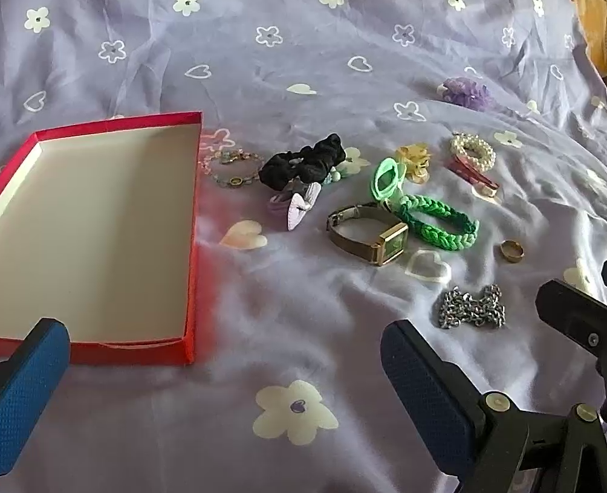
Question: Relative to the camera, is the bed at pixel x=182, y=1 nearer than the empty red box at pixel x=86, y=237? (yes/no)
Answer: no

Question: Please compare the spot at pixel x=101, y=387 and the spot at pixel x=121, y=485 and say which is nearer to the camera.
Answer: the spot at pixel x=121, y=485

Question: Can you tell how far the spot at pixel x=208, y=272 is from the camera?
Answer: roughly 0.246 meters

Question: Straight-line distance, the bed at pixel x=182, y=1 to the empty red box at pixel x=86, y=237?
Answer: roughly 0.419 meters

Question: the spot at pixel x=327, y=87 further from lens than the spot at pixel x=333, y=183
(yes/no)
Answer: yes

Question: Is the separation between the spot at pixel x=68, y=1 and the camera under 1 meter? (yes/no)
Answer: yes

